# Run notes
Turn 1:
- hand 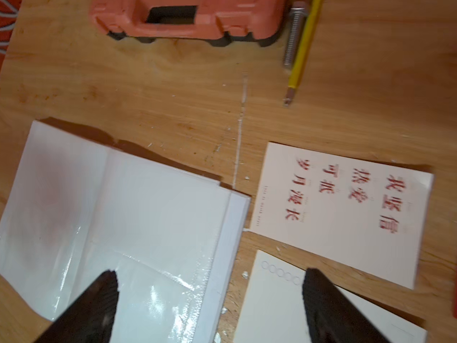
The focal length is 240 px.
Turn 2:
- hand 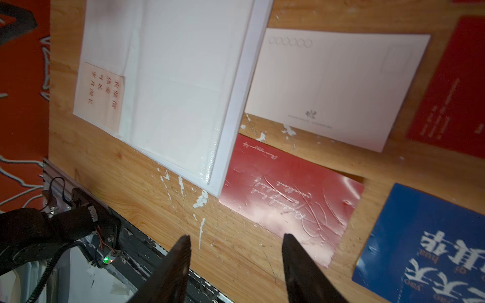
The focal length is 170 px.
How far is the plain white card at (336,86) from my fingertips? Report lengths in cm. 16.4
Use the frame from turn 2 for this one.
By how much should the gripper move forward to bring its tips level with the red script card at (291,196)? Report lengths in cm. 9.0
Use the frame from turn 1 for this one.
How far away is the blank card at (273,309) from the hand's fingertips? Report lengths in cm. 18.9
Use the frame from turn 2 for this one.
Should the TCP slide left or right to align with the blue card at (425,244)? right
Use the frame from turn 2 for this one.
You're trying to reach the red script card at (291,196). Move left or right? right
